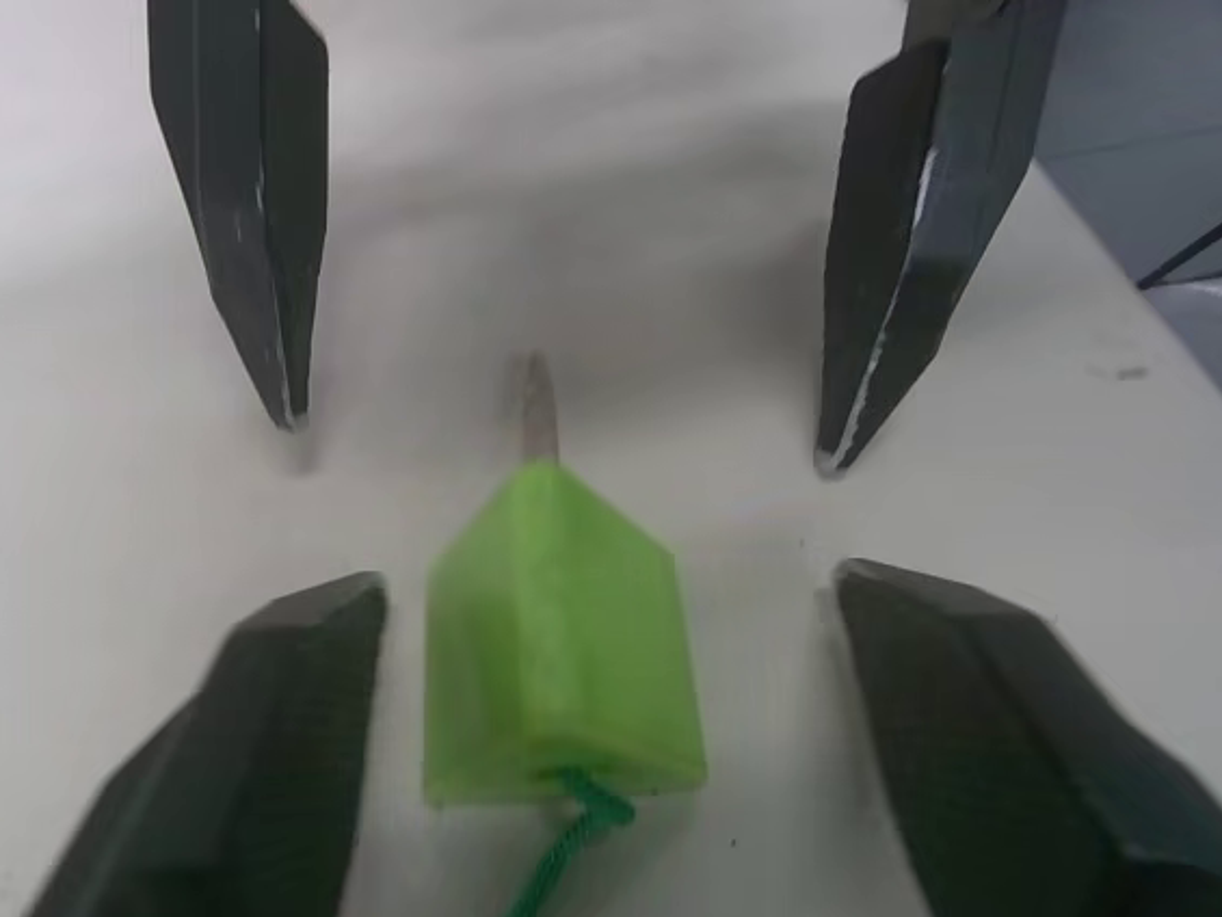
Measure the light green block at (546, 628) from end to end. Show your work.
Real size ~ 2.9 cm
Edge pixels: (430, 635), (682, 622)
Apparent size = sqrt((682 - 430)**2 + (635 - 622)**2) = 252 px
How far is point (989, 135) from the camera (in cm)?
9.1
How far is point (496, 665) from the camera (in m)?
0.082
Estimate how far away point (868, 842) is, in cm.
8.9
